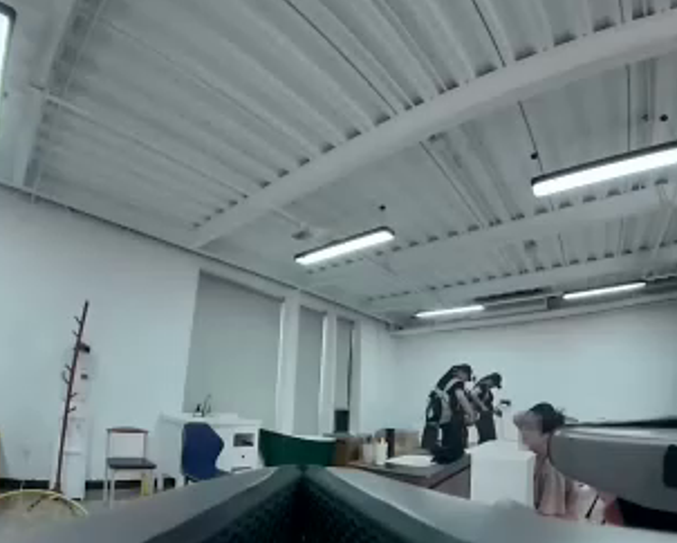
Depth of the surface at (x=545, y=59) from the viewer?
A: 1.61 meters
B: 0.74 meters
A

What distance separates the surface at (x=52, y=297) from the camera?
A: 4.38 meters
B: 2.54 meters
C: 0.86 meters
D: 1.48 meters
B

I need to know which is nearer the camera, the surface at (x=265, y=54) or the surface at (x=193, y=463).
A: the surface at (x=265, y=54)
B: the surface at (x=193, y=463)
A

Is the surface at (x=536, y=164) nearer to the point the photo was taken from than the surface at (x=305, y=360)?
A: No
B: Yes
B

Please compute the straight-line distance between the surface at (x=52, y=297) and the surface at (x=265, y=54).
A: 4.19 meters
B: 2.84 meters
B

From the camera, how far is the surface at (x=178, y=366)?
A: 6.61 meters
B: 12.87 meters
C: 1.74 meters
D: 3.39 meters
D

